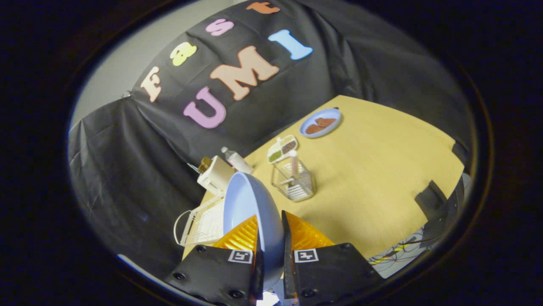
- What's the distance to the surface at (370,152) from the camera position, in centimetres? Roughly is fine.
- 33 centimetres
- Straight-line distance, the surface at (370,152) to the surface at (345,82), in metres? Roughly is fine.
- 0.64 metres
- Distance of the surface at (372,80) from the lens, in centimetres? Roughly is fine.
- 61 centimetres
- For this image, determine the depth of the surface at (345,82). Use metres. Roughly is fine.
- 0.66 metres
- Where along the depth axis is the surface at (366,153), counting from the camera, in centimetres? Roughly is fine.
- 34 centimetres
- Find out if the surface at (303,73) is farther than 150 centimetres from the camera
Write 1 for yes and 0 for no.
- 0
